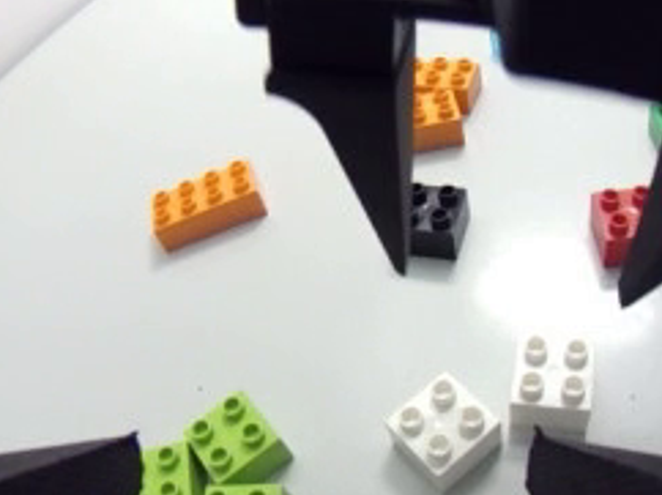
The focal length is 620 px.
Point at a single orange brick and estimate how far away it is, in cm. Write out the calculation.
Location: (212, 201)
Opposite edges: (152, 226), (259, 184)
Size in pixels = √((259 − 152)² + (226 − 184)²) = 115 px
True size ≈ 6.5 cm
Depth = focal length × true size ÷ size in pixels = 620 × 6.5 ÷ 115 = 35.0 cm
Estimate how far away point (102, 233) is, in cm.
38.0
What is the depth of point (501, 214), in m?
0.303
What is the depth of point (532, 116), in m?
0.346
